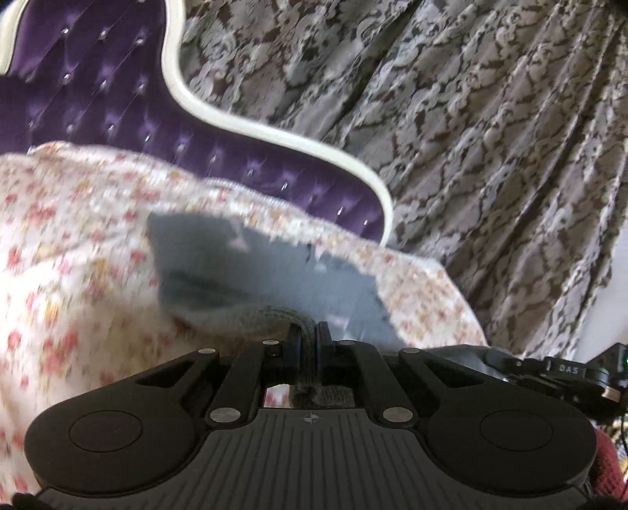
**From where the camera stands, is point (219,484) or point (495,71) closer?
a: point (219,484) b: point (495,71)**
a

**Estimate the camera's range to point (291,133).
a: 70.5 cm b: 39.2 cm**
a

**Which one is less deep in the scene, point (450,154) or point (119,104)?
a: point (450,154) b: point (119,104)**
b

